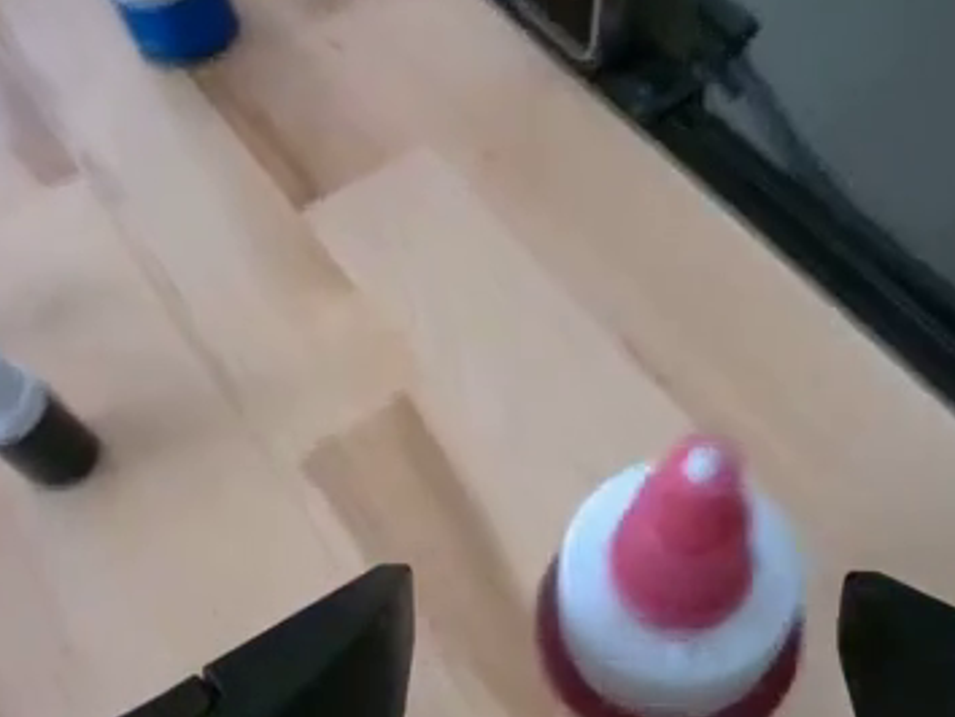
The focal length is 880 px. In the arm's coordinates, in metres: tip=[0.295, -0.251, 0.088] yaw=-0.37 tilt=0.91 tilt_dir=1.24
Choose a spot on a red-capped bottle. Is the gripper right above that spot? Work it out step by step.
Red-capped bottle: at (673, 626)
Where the gripper would land: (646, 615)
Gap right in the image ~ 0.001 m
Gap up in the image ~ -0.009 m
Image right, in the arm's axes = (cos(yaw), sin(yaw)) = (cos(-0.37), sin(-0.37)) = (0.932, -0.362)
Image up, in the arm's axes = (-sin(yaw), cos(yaw)) = (0.362, 0.932)
Move = gap right * image right + gap up * image up = 0.001 * (0.932, -0.362) + (-0.009) * (0.362, 0.932) = (-0.002, -0.009) m
New position = tip + move = (0.295, -0.251) + (-0.002, -0.009) = (0.293, -0.260) m
Length of the move = sqrt((-0.002)**2 + (-0.009)**2) = 0.009 m
Lined up (within 0.02 m)? 0.009 < 0.02, so yes
